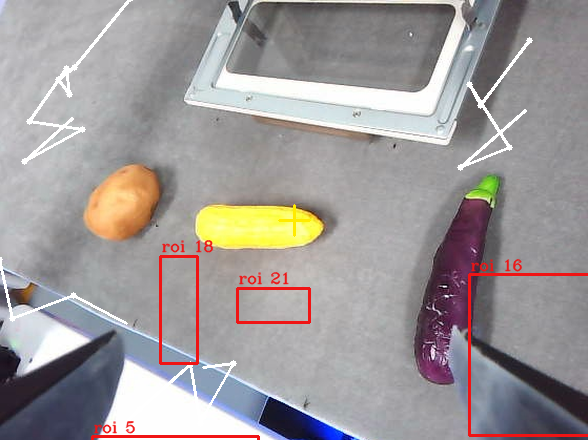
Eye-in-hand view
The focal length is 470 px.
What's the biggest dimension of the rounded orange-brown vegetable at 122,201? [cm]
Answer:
9.5 centimetres
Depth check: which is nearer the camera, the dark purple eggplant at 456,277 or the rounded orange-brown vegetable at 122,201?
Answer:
the dark purple eggplant
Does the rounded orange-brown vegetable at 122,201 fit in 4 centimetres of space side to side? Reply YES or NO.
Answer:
NO
